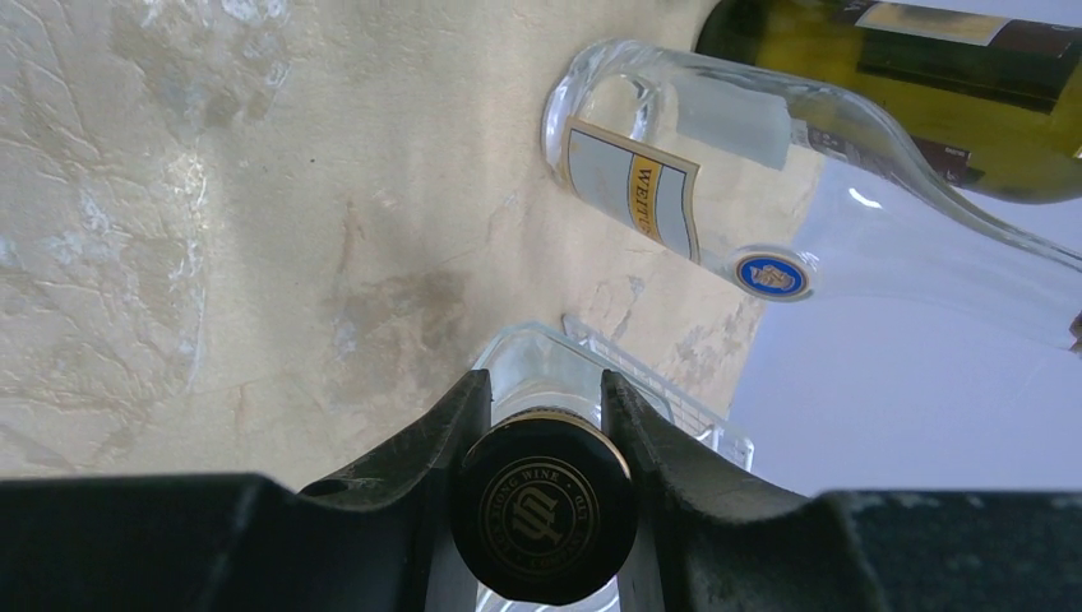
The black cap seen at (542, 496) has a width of 3.1 centimeters.
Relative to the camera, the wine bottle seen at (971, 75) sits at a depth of 24.3 centimeters.
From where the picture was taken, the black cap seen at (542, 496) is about 9.1 centimeters away.
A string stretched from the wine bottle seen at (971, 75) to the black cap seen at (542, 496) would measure 27.7 centimeters.
